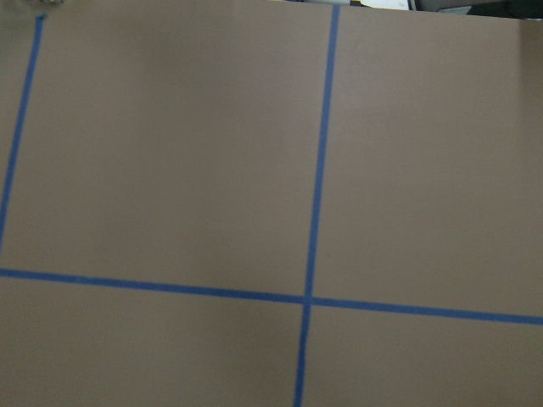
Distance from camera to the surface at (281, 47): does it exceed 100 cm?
No
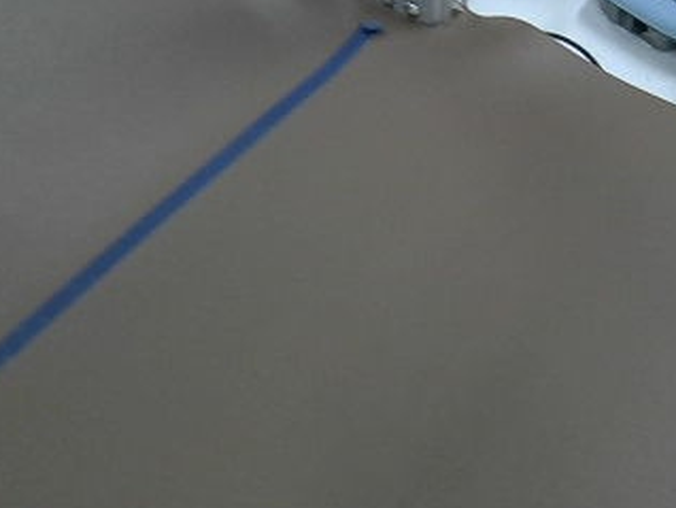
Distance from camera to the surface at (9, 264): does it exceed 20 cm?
Yes
